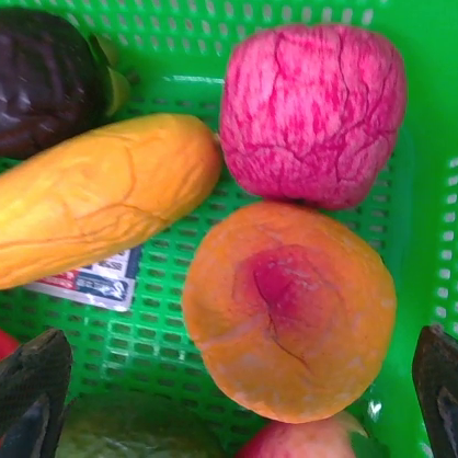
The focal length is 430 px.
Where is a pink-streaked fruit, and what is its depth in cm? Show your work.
Location: (311, 113)
Opposite edges: (223, 97), (398, 128)
Span in the image = √((398 - 223)² + (128 - 97)²) = 178 px
Actual span ≈ 5.9 cm
Depth = focal length × actual span / span in the image = 430 × 5.9 / 178 = 14.3 cm
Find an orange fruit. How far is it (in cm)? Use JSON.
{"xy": [289, 310], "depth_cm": 11.9}
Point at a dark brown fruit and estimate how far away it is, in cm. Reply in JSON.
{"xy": [26, 75], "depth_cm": 15.6}
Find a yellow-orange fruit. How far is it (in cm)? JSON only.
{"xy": [70, 212], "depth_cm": 15.3}
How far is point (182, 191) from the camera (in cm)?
16.3
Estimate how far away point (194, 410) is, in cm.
18.6
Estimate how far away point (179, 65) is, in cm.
19.5
